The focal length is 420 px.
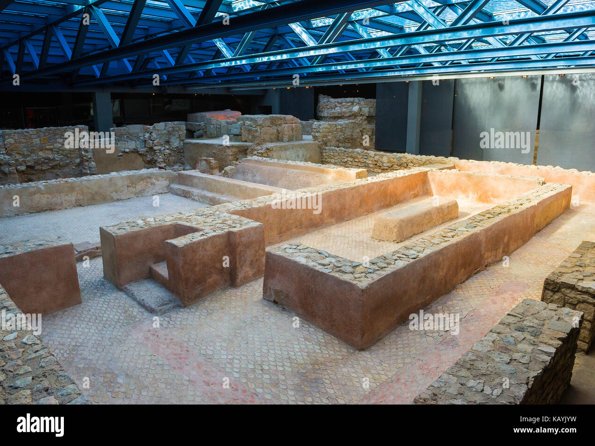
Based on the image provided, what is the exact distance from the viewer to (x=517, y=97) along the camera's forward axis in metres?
13.2

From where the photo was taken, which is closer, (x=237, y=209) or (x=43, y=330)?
(x=43, y=330)

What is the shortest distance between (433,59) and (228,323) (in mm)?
7007

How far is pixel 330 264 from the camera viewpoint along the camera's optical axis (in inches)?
200

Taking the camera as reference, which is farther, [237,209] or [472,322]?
[237,209]

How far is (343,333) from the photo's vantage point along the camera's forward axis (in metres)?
4.74

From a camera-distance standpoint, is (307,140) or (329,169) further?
(307,140)

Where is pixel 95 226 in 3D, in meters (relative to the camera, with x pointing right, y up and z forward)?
(-4.27, -0.07, 8.89)

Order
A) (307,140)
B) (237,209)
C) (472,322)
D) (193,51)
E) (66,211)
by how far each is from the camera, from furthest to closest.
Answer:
(307,140)
(193,51)
(66,211)
(237,209)
(472,322)

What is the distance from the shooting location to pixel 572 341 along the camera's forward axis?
142 inches

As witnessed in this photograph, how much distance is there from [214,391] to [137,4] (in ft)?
17.6

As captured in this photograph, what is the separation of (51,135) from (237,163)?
5743mm

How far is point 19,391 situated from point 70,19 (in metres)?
9.36

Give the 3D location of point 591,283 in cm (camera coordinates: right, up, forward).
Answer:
(301, -62, 430)

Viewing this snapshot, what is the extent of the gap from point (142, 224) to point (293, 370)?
3579mm

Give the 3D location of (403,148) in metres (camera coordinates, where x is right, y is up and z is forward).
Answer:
(4.18, 2.93, 16.67)

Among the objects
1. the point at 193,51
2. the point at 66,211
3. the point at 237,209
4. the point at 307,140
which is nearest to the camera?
the point at 237,209

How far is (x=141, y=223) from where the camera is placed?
21.6ft

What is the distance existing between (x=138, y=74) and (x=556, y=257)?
10723 mm

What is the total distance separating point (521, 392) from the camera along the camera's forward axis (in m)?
2.76

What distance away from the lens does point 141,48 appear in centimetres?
720

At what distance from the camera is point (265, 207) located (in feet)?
24.2

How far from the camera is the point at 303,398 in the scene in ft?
12.8
